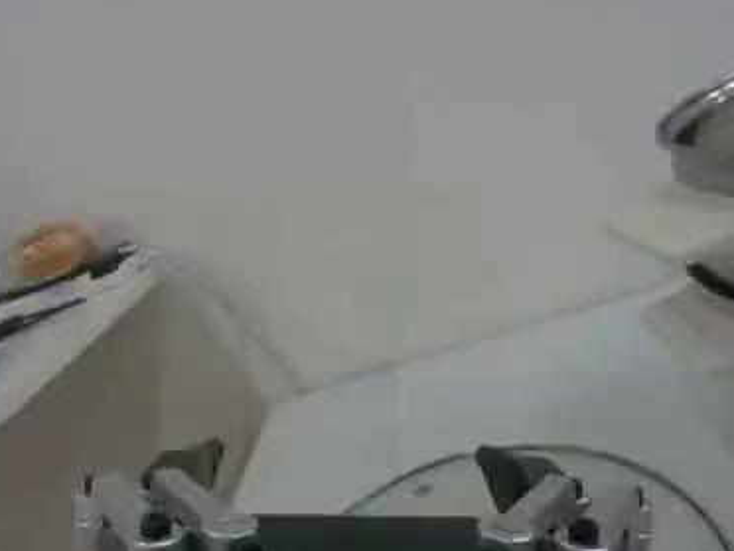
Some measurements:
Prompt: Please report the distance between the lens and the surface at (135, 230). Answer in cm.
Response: 71.5 cm.

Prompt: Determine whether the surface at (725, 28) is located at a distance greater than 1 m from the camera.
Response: No.

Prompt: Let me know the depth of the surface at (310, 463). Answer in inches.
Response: 23.5 in.

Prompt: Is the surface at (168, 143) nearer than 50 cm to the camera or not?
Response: No.

